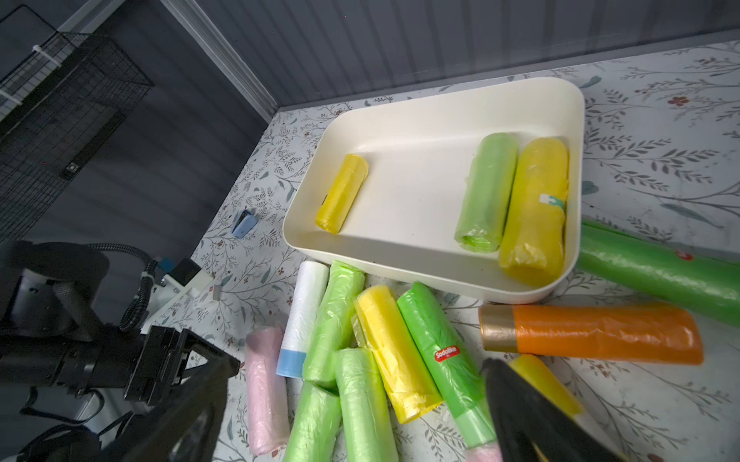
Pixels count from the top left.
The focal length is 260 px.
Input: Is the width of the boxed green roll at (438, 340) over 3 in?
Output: Nope.
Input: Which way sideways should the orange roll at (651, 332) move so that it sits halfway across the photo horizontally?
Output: Left.
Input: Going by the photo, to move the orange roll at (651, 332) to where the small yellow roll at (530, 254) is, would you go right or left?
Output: Left.
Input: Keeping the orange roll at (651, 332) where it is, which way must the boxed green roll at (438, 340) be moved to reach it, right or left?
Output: Right.
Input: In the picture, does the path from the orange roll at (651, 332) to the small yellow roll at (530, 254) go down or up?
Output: Up.
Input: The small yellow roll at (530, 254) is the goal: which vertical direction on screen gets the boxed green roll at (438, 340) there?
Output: Up.
